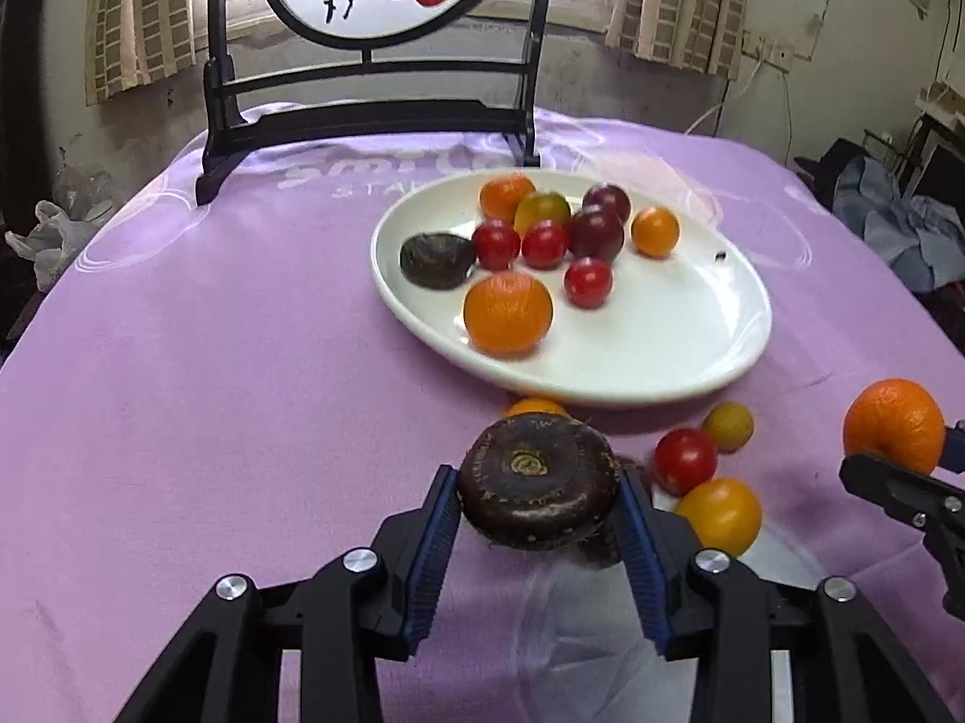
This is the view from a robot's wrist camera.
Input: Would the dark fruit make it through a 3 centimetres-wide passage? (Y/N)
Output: N
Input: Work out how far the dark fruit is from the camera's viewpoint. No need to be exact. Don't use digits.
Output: Eleven centimetres
